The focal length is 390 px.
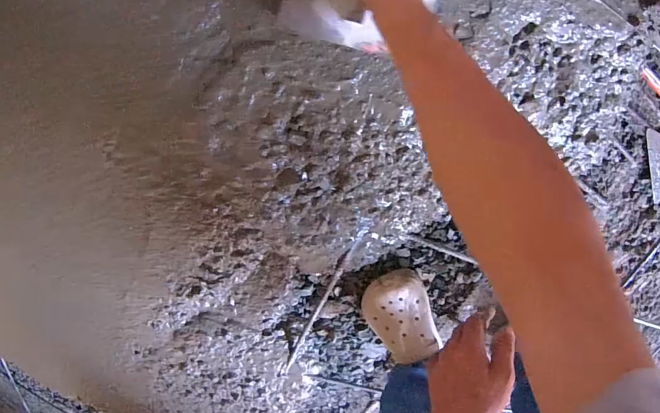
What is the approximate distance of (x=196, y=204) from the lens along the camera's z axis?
49.5 cm

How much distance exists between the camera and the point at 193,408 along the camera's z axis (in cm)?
76.0

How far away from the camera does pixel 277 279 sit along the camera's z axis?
0.623 m

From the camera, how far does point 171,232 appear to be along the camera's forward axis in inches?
20.28

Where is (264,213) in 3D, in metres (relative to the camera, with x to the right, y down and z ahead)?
(-0.089, 0.009, 0.519)

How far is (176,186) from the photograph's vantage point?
0.481 metres

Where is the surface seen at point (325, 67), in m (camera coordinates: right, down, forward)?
(-0.008, -0.152, 0.408)

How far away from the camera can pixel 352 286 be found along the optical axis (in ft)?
2.195

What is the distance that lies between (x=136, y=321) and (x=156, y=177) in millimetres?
313

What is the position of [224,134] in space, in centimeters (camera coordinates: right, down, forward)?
(-12.7, -8.4, 44.5)

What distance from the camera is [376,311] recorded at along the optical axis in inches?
25.57

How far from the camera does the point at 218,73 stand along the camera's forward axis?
0.407 m

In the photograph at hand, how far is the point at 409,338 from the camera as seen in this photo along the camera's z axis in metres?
0.625

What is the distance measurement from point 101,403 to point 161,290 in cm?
60.4

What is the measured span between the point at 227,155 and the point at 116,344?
49.4 cm
